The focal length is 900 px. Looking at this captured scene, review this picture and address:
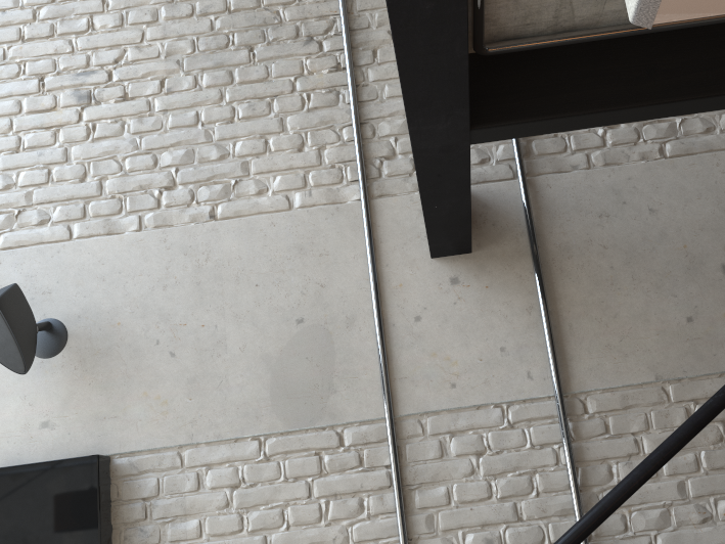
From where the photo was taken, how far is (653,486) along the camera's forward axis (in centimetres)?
289

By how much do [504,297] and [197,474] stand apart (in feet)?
3.92

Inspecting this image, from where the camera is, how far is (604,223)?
10.3 feet

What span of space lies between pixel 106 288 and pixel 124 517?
0.79 meters

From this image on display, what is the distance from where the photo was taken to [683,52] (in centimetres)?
217

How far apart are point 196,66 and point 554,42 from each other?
1.75 meters

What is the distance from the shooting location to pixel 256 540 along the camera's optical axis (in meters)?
3.00

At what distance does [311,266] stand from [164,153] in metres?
0.72

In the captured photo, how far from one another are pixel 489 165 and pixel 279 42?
950mm

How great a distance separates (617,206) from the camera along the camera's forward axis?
10.3ft

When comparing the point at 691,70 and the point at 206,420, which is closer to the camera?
the point at 691,70

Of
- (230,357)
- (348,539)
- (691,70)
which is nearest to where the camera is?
(691,70)

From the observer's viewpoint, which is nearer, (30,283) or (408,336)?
(408,336)

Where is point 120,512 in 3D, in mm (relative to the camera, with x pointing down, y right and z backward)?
(795, -798, -3081)

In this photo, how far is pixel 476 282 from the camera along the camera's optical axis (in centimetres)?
313

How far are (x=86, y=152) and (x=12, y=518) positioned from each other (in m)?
1.31

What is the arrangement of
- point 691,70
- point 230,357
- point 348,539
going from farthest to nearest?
point 230,357 → point 348,539 → point 691,70

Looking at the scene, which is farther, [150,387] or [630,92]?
[150,387]

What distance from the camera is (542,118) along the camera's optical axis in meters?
2.16

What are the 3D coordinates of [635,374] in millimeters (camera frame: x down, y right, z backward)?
(345, 915, -2987)

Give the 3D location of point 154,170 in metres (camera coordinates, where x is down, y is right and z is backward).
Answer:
(-0.38, -0.77, -3.40)

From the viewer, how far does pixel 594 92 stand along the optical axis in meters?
2.17

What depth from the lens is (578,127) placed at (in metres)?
2.23
